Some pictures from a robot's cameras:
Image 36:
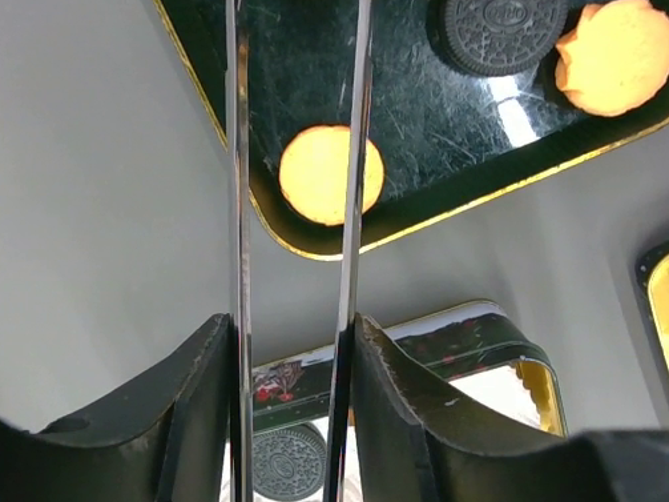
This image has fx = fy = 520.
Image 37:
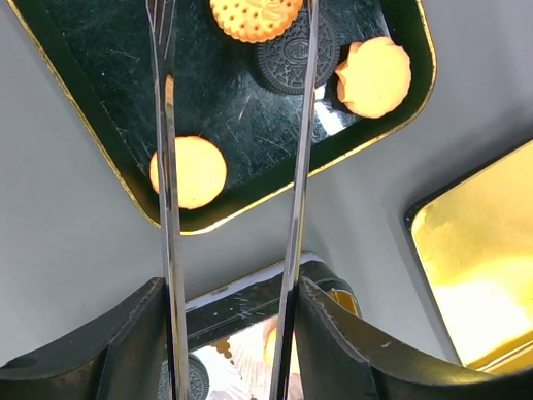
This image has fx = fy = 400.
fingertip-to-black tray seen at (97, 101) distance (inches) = 5
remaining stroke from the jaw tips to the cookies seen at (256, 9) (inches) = 5
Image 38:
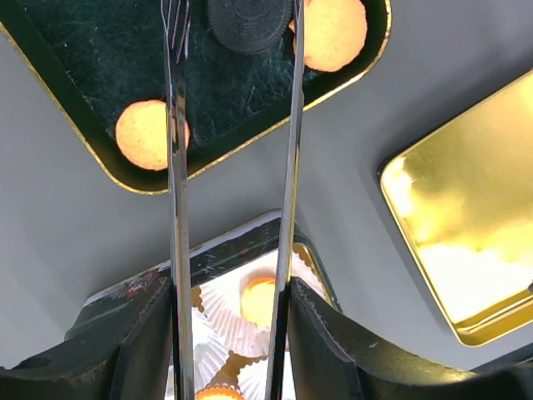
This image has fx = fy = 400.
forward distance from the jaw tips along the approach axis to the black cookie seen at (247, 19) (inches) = 6
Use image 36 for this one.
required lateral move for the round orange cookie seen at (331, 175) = right
